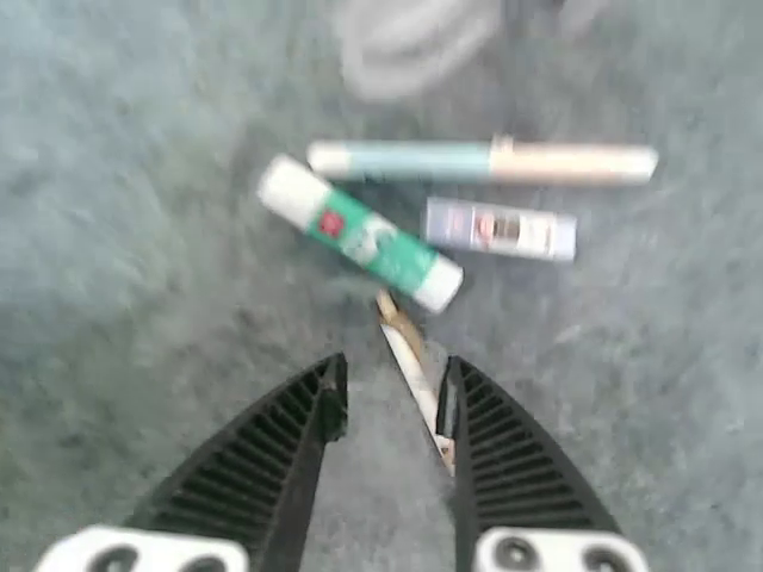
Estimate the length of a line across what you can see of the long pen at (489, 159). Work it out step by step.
True size: about 14.7 cm
Edge pixels: (306, 155), (657, 163)
Apparent size = sqrt((657 - 306)^2 + (163 - 155)^2) = 351 px
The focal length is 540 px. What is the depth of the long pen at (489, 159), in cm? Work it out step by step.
Depth = focal length * true size / apparent size = 540 * 14.7 / 351 = 22.6 cm
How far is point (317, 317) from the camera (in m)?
0.210
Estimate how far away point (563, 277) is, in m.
0.220
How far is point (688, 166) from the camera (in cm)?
23.1
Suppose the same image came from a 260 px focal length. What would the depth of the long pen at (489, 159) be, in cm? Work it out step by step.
Depth = focal length * true size / apparent size = 260 * 14.7 / 351 = 10.9 cm
